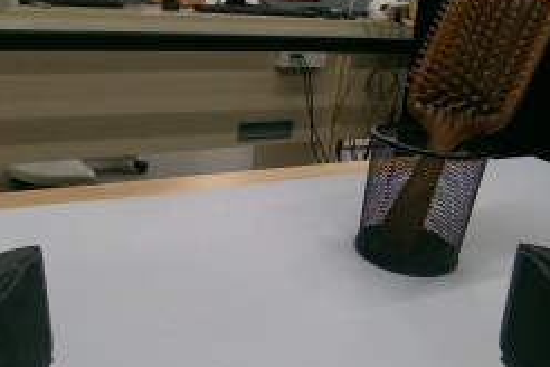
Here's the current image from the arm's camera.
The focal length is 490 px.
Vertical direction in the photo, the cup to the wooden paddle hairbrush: up.
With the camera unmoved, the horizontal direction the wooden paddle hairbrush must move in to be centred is left.
